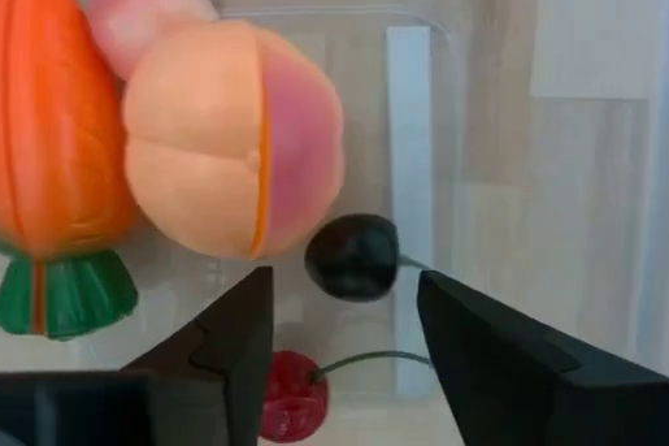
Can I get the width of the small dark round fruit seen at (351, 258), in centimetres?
2.6 centimetres
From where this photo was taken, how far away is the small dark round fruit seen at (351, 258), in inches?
4.5 inches
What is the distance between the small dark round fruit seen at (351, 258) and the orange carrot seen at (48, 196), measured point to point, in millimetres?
75 millimetres
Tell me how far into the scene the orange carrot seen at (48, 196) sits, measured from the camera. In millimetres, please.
94 millimetres
